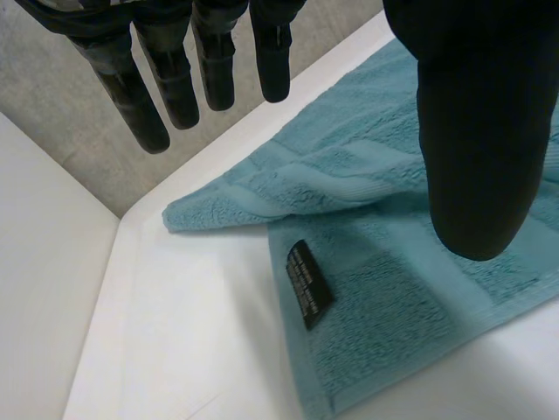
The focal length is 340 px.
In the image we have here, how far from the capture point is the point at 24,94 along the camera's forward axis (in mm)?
562

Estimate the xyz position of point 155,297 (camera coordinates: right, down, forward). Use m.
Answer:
(-0.123, 0.084, 0.339)

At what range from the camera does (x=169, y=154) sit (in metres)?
0.67

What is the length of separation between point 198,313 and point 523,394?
0.22 m

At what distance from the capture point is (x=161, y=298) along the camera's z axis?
331 mm

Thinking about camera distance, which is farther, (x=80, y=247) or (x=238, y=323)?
(x=80, y=247)

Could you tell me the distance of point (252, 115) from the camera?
651 millimetres

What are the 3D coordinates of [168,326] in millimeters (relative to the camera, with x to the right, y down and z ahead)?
(-95, 96, 288)

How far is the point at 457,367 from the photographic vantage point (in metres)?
0.14

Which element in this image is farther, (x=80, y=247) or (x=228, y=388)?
(x=80, y=247)

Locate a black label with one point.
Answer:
[307,282]

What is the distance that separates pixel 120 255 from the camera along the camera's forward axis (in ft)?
1.66

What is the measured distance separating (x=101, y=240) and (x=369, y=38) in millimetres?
563

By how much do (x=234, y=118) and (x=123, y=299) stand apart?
41.4 cm

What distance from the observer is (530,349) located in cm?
12.9

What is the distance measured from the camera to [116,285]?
42.7 centimetres

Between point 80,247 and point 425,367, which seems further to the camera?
point 80,247

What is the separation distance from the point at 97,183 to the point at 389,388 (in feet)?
2.13
